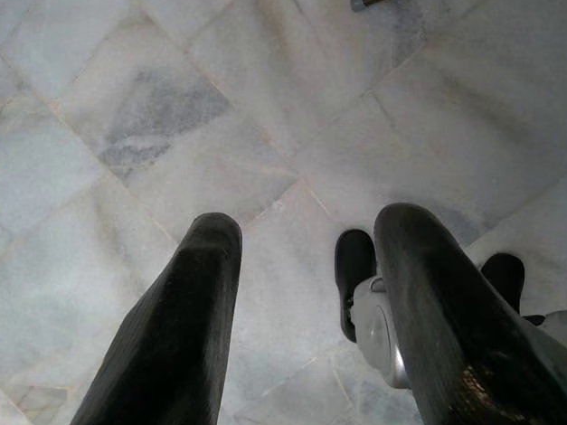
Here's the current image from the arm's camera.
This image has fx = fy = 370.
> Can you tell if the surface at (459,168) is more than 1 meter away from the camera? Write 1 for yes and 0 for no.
0
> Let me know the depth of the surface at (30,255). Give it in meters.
approx. 0.699 meters
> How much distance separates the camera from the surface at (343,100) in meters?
approx. 0.635 meters
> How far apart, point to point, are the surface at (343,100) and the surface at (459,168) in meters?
approx. 0.231 meters
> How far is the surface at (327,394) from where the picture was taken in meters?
approx. 0.658 meters
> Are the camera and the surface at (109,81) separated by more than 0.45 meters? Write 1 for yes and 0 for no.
1
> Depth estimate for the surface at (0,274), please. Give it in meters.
approx. 0.707 meters
